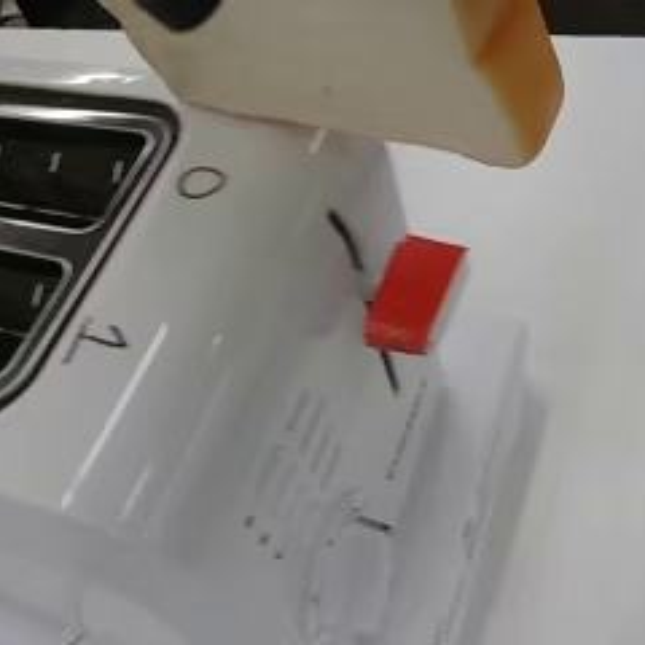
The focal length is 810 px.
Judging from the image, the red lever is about 3 cm long.
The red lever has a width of 2 cm.
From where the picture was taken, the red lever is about 23 cm away.
